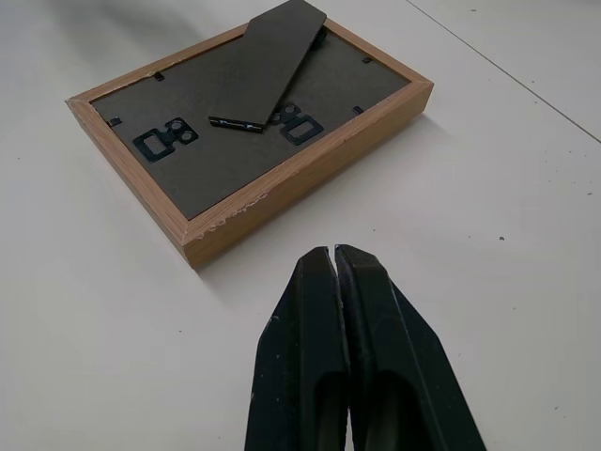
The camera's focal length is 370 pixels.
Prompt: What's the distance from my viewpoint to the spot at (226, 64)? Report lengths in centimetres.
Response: 21.5

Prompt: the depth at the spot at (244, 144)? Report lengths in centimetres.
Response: 18.1

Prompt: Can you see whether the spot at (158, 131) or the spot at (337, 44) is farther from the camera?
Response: spot at (337, 44)

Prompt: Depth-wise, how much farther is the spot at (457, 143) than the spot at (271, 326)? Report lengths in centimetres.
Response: 15.6

